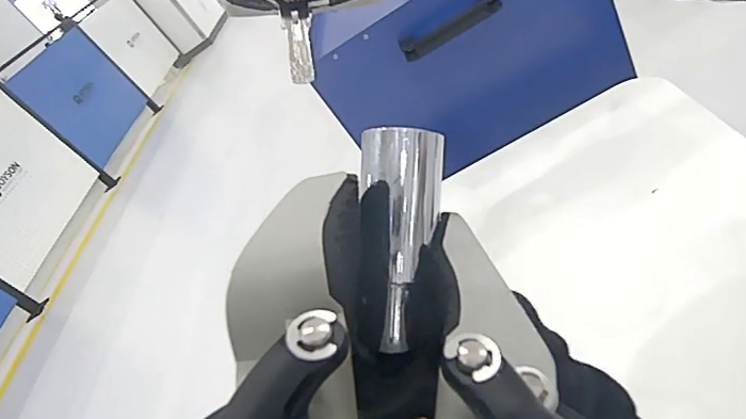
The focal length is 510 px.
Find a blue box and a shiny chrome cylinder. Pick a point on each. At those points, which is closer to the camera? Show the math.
Blue box: at (493, 29), depth ≈ 67.0 cm
Shiny chrome cylinder: at (399, 158), depth ≈ 12.0 cm
Comparison: 12.0 < 67.0
Answer: shiny chrome cylinder
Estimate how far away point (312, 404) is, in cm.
8.1
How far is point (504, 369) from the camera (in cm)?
8.9
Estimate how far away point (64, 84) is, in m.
4.21
